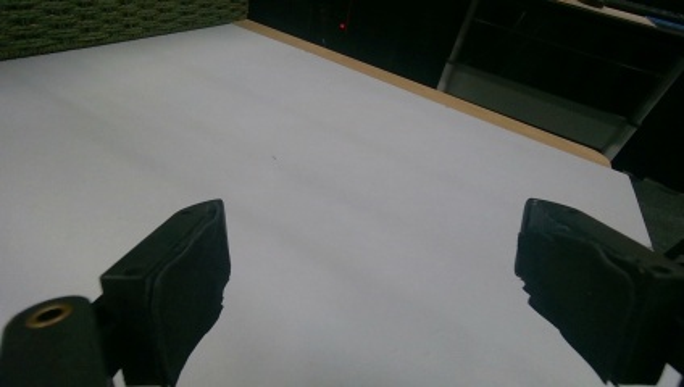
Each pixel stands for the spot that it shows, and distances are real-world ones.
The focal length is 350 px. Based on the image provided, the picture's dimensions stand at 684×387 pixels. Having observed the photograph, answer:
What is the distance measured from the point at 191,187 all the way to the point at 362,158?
13.4 cm

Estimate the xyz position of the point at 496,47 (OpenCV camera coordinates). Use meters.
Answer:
(0.678, -0.639, 1.529)

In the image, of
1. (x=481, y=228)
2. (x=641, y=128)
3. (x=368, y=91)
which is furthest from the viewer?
(x=641, y=128)

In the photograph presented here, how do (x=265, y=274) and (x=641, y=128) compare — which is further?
(x=641, y=128)

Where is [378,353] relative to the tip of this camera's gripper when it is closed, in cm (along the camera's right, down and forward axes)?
(0.8, 6.9, 5.2)

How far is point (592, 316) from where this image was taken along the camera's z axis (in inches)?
2.80

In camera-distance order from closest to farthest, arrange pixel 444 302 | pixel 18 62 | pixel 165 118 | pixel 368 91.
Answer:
pixel 444 302 < pixel 165 118 < pixel 18 62 < pixel 368 91

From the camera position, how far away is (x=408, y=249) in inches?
8.72

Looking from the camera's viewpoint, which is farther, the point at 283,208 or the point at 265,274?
the point at 283,208

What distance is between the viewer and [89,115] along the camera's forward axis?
0.263 meters

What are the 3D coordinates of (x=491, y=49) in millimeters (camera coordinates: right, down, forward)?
(661, -636, 1540)

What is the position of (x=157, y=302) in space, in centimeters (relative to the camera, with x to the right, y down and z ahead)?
(-3.2, 1.9, 6.0)

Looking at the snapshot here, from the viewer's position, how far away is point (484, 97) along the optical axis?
5.366 ft

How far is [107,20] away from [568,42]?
1.609 metres

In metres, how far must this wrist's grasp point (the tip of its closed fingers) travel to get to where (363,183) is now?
0.155

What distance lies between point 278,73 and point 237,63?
46 mm

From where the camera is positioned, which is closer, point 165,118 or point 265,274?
point 265,274

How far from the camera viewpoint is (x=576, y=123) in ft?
4.885

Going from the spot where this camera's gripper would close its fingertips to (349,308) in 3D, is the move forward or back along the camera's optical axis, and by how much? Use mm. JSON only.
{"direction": "forward", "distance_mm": 67}

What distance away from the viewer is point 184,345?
6.9 cm

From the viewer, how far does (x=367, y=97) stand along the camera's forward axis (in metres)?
0.391

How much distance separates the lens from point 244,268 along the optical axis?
0.186 metres

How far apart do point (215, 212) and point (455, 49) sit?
5.496ft

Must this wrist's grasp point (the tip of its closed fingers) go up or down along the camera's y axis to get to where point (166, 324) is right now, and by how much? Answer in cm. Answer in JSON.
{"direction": "down", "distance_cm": 1.7}

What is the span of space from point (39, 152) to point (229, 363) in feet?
0.622

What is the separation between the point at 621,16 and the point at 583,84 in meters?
0.465

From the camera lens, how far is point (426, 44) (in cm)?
167.4
